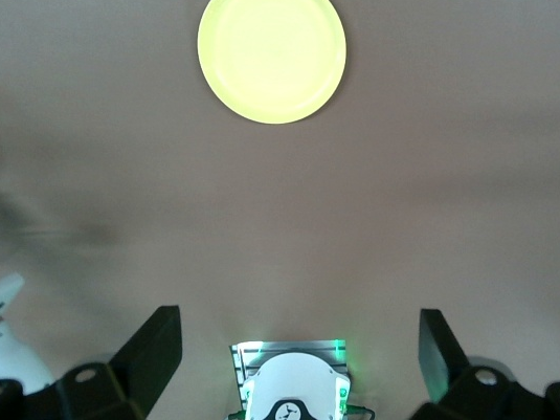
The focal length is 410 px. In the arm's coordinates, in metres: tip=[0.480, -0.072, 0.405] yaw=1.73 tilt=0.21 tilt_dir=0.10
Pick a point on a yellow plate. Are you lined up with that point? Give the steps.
Yellow plate: pixel (271, 34)
Where the gripper would land: (323, 117)
Gap right in the picture: about -0.063 m
Gap up in the picture: about 0.109 m
Picture right, in the arm's axes = (cos(yaw), sin(yaw)) = (cos(1.73), sin(1.73)) = (-0.159, 0.987)
Picture up, in the arm's axes = (-sin(yaw), cos(yaw)) = (-0.987, -0.159)
Move = gap right * picture right + gap up * picture up = -0.063 * (-0.159, 0.987) + 0.109 * (-0.987, -0.159) = (-0.098, -0.080) m
Goal = tip + move = (0.480, -0.072) + (-0.098, -0.080) = (0.382, -0.152) m
Length of the move = sqrt((-0.098)^2 + (-0.080)^2) = 0.127 m
Lined up (within 0.02 m)? 0.127 >= 0.02, so no
